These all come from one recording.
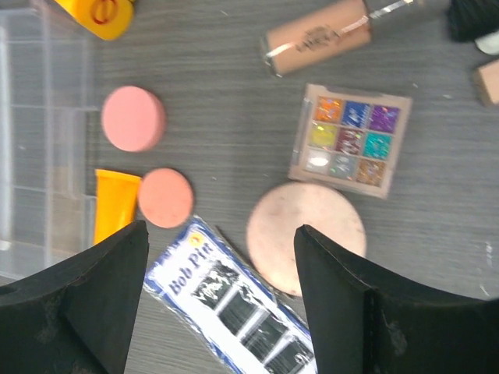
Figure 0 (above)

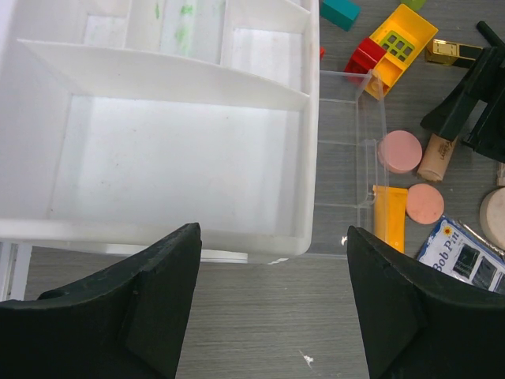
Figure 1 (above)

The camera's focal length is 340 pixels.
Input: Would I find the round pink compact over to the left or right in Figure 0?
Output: Left.
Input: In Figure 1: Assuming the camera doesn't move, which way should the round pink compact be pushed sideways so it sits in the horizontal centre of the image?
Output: Left.
